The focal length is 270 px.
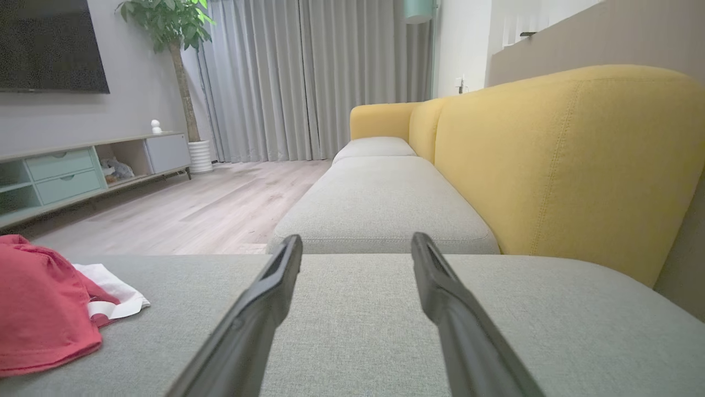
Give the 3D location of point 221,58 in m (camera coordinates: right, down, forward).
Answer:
(-1.676, -2.071, 3.400)

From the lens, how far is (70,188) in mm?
1732

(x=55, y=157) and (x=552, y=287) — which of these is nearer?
(x=552, y=287)

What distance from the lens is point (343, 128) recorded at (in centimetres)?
360.1

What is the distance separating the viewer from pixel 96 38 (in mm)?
2120

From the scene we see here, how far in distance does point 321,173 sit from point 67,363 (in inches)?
106.19

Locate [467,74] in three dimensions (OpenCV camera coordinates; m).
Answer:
(0.812, -1.032, 1.897)

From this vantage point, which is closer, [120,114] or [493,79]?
[493,79]

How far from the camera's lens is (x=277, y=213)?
70.67 inches

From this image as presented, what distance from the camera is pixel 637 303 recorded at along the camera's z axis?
1.081 feet

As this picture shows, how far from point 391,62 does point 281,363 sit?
12.123ft

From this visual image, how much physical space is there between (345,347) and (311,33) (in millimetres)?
3839

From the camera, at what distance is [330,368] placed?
9.74 inches

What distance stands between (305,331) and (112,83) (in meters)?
3.145

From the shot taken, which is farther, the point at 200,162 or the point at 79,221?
the point at 200,162

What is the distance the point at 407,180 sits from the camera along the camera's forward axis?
3.148 ft

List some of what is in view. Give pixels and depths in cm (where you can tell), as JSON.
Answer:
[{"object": "yellow backrest", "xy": [567, 160], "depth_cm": 48.4}, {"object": "TV cabinet", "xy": [71, 171], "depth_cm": 173.6}, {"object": "garment", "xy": [44, 308]}, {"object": "potted plant", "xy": [176, 49], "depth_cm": 280.4}]

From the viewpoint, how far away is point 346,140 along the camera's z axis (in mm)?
3644
